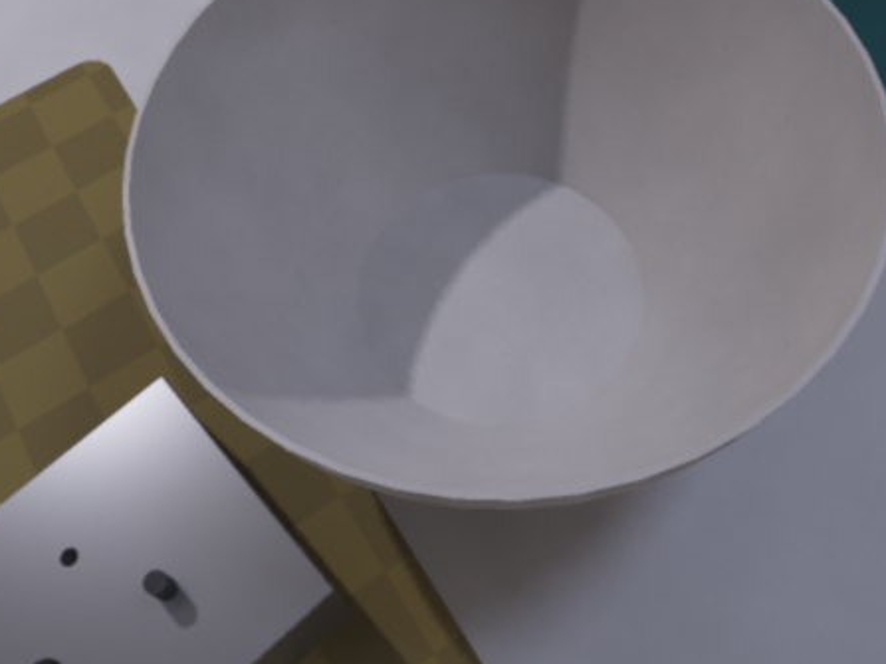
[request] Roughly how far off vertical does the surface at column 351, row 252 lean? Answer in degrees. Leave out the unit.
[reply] 41
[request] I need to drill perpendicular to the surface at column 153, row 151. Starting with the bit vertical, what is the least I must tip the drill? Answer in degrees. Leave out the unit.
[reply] 82
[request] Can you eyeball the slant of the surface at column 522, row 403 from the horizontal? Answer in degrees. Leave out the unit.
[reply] 0
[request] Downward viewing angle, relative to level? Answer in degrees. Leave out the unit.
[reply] 64
